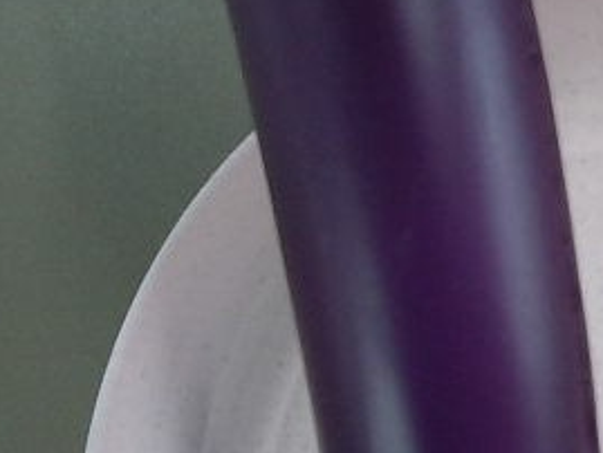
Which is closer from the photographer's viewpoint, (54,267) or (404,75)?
(404,75)

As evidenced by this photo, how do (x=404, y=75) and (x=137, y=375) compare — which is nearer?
(x=404, y=75)

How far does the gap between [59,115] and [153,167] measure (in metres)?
0.032

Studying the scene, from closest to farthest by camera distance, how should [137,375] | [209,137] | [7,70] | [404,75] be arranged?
[404,75] → [137,375] → [209,137] → [7,70]

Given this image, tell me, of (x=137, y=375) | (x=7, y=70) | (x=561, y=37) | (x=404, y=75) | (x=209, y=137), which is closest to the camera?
(x=404, y=75)

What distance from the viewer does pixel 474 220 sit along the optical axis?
120 mm

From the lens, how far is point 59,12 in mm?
287

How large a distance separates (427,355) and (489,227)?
0.017 m

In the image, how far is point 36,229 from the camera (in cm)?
28.3

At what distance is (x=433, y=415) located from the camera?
12.4 cm

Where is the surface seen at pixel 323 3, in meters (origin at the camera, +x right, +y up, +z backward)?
(0.002, 0.025, -0.116)

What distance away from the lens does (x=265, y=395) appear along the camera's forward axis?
0.787 feet

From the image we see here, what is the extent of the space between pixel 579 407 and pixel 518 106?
0.040 metres

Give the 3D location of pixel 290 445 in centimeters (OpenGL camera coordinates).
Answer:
(-0.2, -4.9, -24.0)

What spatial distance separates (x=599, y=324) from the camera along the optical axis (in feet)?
0.711

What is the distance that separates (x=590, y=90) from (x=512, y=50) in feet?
0.337

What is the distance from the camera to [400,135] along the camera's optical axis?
117 millimetres

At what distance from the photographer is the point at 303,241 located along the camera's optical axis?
0.127 metres

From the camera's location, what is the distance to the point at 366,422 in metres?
0.128

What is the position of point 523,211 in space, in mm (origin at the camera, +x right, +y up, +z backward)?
(26, 2, -122)

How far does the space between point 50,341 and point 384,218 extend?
6.93 inches

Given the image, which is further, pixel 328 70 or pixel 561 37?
pixel 561 37
